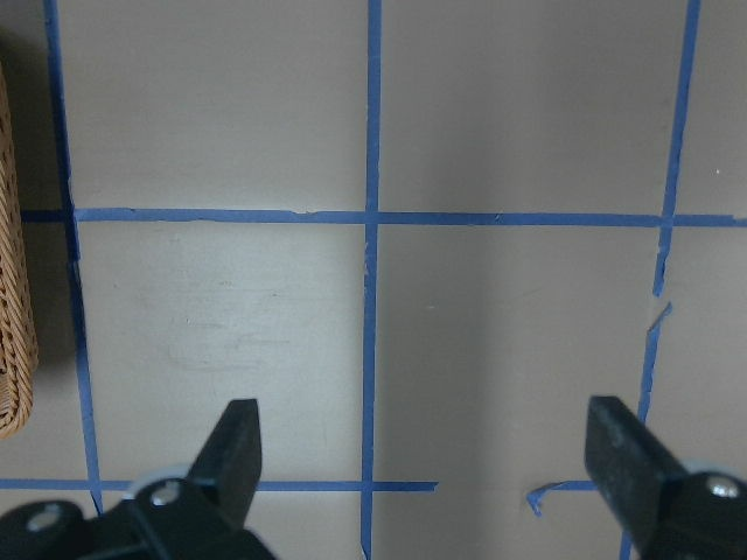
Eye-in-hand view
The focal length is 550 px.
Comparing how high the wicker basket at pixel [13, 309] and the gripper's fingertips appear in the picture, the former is higher.
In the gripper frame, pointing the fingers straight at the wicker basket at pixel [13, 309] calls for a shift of 27 cm left and 3 cm down.
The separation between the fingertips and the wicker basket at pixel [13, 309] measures 35 cm.
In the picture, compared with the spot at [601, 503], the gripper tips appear higher.
